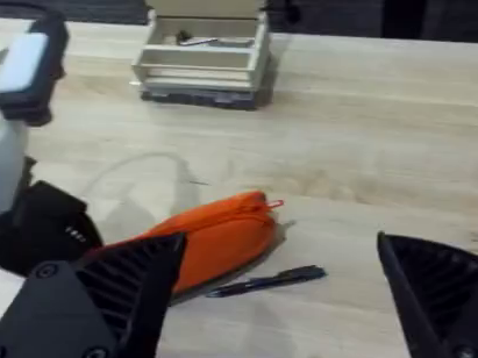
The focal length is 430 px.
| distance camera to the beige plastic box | 24.1 inches. |
